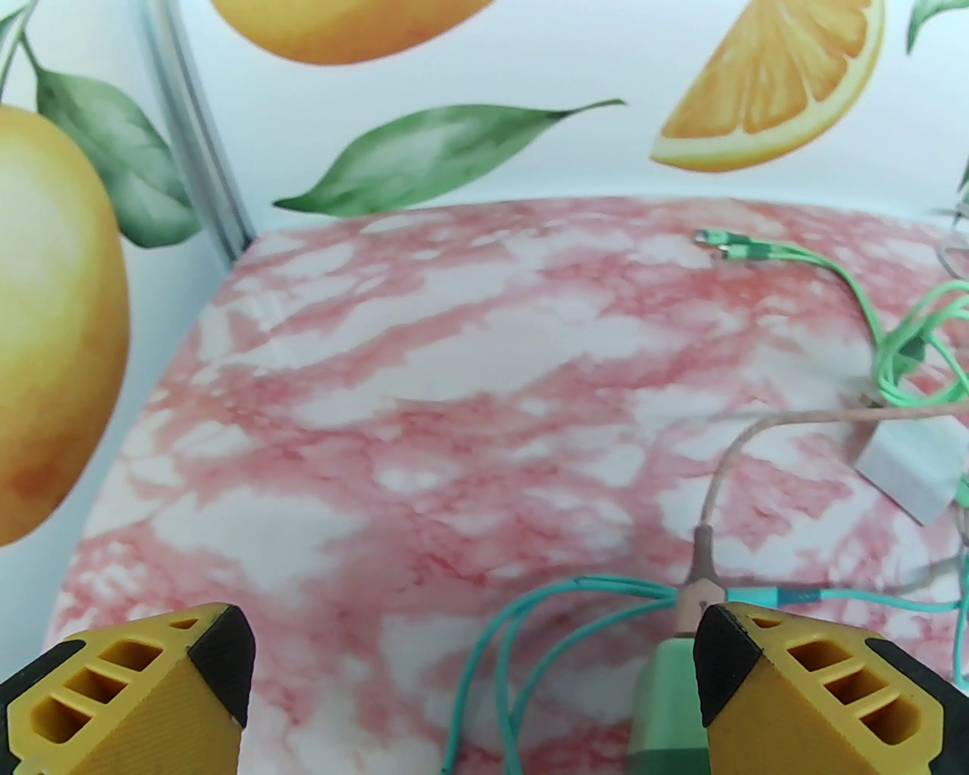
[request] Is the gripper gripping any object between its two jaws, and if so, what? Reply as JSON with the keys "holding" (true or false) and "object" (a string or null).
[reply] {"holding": false, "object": null}
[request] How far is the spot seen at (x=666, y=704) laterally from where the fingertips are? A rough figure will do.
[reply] right 2 inches
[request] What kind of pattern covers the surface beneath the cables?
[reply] Pink and white marble
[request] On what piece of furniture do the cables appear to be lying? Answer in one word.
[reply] Table
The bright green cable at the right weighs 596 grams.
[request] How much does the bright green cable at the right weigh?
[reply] 596 grams
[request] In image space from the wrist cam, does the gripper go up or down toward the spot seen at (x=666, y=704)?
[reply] down
